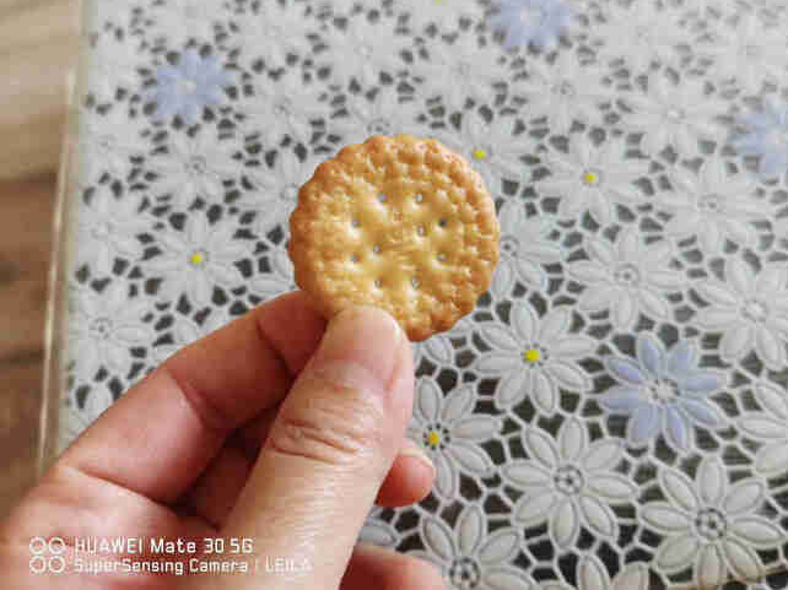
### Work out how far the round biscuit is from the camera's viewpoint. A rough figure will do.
It's 19 centimeters away.

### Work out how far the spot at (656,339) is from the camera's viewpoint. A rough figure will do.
It's 22 centimeters away.

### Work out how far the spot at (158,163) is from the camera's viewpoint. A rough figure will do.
It's 24 centimeters away.

